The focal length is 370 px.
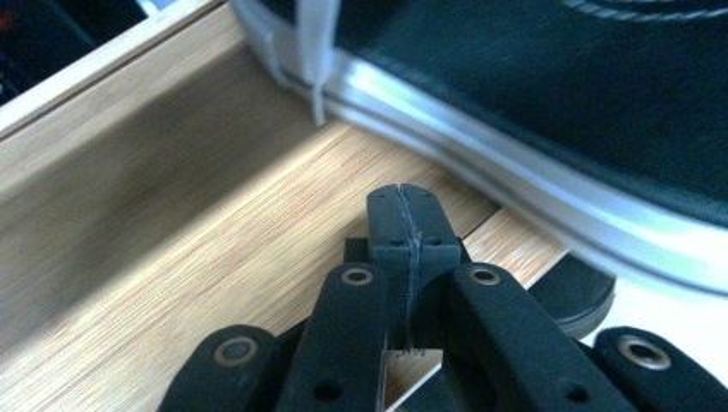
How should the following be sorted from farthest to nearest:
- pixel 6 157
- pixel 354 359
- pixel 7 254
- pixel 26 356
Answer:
pixel 6 157 > pixel 7 254 > pixel 26 356 > pixel 354 359

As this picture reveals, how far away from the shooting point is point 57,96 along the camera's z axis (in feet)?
0.617

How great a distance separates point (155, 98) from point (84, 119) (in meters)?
0.038

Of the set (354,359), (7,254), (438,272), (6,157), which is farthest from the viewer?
(6,157)

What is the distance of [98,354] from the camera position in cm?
11.7

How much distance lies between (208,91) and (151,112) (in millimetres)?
28

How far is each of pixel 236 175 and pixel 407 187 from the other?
0.075m

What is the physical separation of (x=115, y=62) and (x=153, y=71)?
2.6cm

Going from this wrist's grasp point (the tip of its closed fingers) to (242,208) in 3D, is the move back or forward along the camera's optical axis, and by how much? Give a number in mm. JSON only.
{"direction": "forward", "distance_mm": 19}

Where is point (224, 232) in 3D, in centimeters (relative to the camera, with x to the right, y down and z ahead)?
(-4.9, 0.9, 13.0)

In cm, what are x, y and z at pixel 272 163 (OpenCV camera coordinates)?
(-3.5, -1.6, 14.0)

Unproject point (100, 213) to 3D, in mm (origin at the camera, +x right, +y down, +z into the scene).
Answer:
(-105, 3, 147)

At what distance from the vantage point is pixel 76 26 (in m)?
1.190

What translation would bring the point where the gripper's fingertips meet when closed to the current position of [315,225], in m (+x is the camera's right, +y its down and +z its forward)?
(-0.026, -0.001, 0.009)

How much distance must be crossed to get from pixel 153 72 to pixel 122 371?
0.142 metres

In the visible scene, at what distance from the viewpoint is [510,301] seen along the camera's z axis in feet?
0.207

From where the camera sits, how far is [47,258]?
0.465 feet

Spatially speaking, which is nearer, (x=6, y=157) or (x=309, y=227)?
(x=309, y=227)

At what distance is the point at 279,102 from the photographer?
15.6 cm

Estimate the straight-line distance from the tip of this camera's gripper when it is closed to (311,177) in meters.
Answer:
0.039

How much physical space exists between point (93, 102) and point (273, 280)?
0.483 ft

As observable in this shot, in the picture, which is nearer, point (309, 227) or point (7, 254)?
point (309, 227)

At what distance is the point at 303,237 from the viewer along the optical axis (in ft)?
0.399

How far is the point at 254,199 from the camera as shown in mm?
134

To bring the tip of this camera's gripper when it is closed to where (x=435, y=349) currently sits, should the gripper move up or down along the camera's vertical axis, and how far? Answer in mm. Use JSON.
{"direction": "down", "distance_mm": 24}

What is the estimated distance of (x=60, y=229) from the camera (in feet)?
0.485
